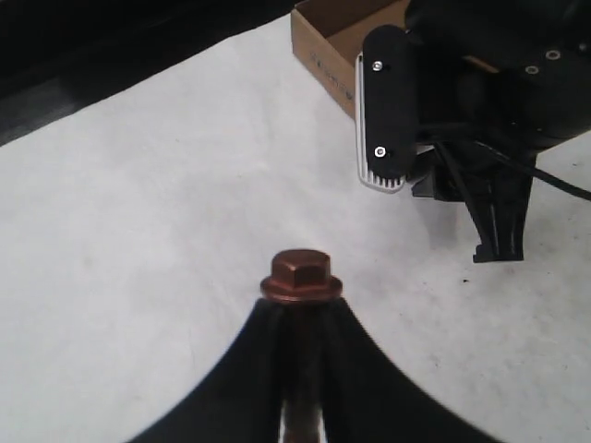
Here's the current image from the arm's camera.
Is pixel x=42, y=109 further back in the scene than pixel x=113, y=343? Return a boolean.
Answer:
true
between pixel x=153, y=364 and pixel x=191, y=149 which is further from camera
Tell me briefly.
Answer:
Pixel x=191, y=149.
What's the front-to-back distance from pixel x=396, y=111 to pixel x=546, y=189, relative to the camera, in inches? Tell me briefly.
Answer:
About 6.3in.
